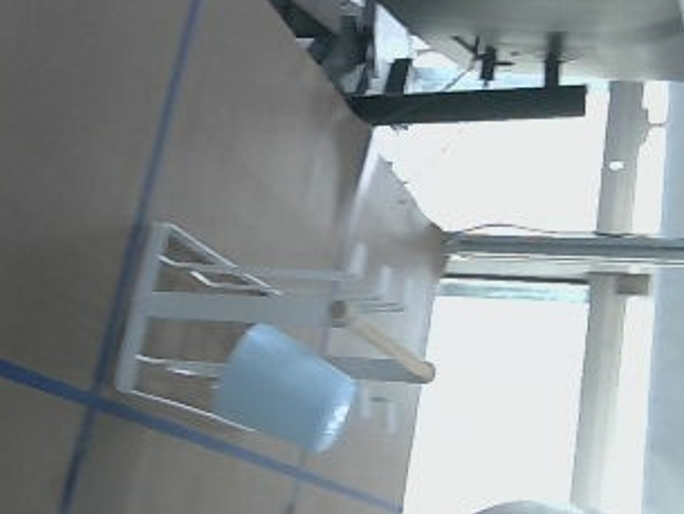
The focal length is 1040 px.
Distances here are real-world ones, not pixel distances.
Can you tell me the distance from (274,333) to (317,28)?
534 millimetres

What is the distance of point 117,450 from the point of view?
0.777 metres

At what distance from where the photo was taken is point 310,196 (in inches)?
42.65

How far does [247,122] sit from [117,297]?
24.4cm

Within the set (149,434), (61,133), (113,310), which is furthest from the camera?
(149,434)

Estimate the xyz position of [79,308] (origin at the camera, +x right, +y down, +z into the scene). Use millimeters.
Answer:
(-182, 36, 723)

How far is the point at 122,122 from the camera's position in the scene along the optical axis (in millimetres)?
760

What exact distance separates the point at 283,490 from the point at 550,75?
60.7cm

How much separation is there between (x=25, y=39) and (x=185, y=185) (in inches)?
8.64

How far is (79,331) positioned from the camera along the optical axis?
0.725m

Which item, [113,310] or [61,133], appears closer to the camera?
[61,133]

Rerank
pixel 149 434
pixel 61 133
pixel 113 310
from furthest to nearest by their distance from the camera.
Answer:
pixel 149 434, pixel 113 310, pixel 61 133

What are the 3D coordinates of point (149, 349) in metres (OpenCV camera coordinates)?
(-0.149, 0.071, 0.810)

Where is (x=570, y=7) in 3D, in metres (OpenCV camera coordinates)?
(0.240, -0.261, 1.087)

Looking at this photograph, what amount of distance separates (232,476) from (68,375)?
0.920 ft

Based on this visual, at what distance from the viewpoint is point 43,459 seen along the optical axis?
2.279 ft

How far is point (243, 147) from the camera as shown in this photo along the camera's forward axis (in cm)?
93.9

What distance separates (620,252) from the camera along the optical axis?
146.1 centimetres

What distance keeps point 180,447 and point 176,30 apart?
1.112 feet

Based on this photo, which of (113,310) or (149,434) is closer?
(113,310)

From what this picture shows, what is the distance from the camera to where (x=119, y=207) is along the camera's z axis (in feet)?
2.504

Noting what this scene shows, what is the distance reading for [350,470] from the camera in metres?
1.241
